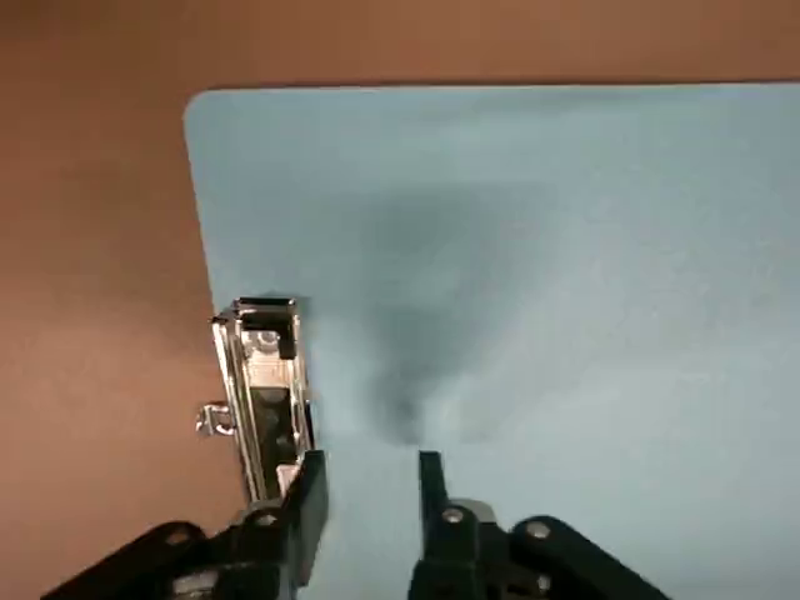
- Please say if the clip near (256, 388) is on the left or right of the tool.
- Left.
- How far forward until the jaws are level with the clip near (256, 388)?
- 0.007 meters.
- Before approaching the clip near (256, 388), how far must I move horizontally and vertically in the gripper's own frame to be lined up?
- Left: 0.039 meters / up: 0.026 meters.
